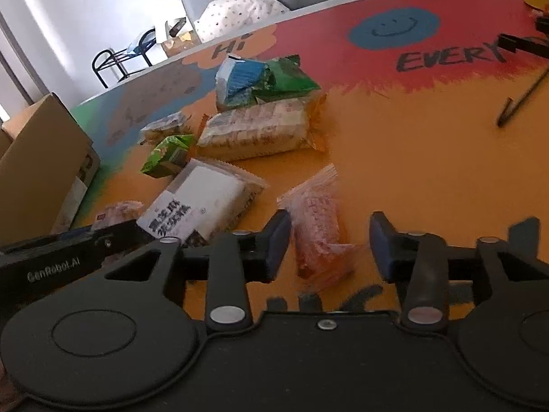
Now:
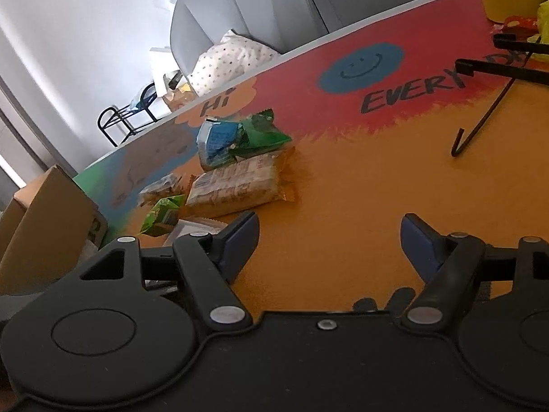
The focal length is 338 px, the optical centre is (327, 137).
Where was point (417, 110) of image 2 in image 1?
[457, 76]
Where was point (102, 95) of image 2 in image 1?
[100, 37]
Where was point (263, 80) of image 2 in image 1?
[283, 29]
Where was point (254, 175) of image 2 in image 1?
[281, 119]
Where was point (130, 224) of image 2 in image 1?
[128, 162]
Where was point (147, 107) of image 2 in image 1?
[144, 52]
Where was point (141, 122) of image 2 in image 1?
[136, 67]
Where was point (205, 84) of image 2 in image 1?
[211, 32]
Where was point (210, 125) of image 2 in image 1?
[232, 62]
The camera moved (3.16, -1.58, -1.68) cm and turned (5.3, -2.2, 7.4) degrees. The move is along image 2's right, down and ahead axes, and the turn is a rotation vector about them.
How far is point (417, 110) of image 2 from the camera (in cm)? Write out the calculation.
Match in image 1: (457, 76)
Lens distortion: too large to triangulate
Depth by eye ≈ 25.6 cm
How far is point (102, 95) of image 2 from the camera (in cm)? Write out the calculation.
Match in image 1: (100, 37)
Lens distortion: too large to triangulate
Depth by eye ≈ 210.0 cm
